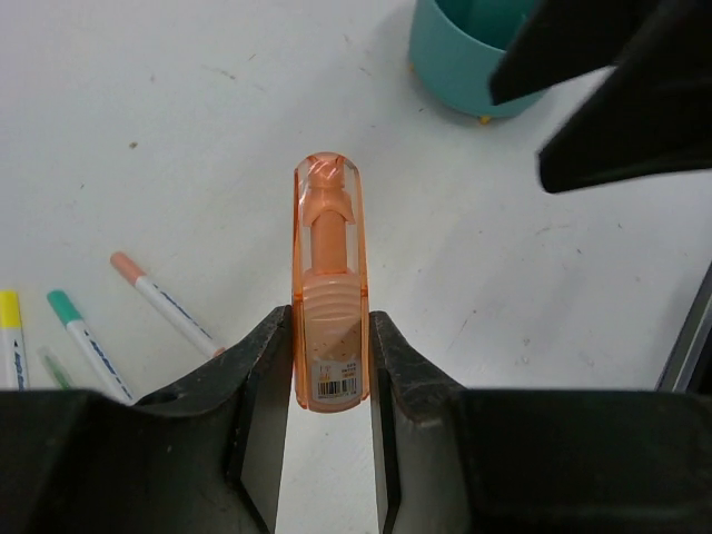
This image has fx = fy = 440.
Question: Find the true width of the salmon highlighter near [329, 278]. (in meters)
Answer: 0.024 meters.

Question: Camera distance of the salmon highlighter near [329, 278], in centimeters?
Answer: 13.8 centimeters.

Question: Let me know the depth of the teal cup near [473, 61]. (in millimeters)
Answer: 349 millimeters.

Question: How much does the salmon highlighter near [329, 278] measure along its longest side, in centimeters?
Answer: 8.4 centimeters.

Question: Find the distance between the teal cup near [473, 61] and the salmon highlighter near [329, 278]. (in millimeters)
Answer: 292 millimeters.

